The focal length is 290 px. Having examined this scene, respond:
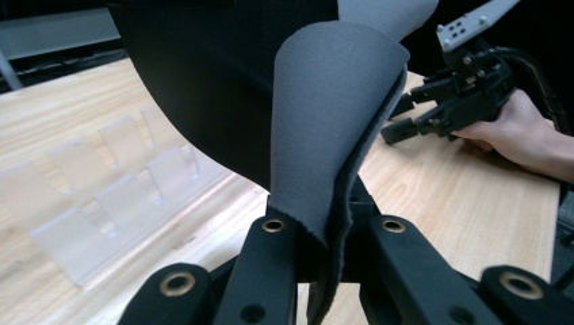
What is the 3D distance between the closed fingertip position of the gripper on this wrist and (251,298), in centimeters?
6.5

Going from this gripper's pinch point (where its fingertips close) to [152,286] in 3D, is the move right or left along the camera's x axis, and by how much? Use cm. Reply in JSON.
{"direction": "left", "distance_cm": 3.6}

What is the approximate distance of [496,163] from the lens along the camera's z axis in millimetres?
387

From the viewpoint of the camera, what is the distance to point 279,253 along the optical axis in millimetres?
67

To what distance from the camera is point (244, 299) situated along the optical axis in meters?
0.053

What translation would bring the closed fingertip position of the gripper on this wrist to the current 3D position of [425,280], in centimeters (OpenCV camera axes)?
(1.7, 1.5, -5.7)

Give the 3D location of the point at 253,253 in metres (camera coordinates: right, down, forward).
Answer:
(-0.008, 0.021, 0.067)

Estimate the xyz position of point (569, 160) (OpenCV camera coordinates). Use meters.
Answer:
(0.318, -0.003, 0.329)

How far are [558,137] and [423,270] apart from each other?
15.60 inches

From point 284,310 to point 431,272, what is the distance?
31 millimetres

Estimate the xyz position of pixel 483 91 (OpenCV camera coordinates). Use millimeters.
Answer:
(218, -79, 323)

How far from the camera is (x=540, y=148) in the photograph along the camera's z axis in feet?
1.100

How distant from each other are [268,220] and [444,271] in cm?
4.4

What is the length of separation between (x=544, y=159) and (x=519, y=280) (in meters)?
0.378

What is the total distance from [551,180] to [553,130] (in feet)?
0.221

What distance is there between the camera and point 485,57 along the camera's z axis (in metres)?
0.313

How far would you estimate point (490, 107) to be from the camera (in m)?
0.329

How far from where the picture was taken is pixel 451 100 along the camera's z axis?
0.345m

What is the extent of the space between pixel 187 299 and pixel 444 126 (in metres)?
0.363

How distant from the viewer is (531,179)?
1.192ft

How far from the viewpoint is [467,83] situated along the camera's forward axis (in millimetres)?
332
